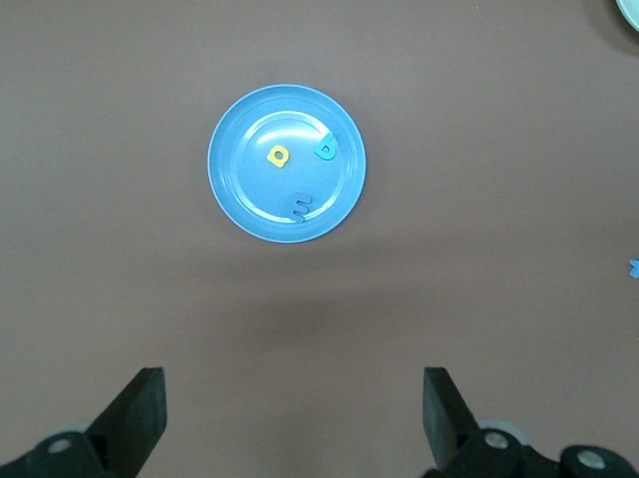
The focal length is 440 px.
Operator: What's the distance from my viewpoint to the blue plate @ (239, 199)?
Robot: About 56.4 cm.
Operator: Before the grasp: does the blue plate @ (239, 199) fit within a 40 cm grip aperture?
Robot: yep
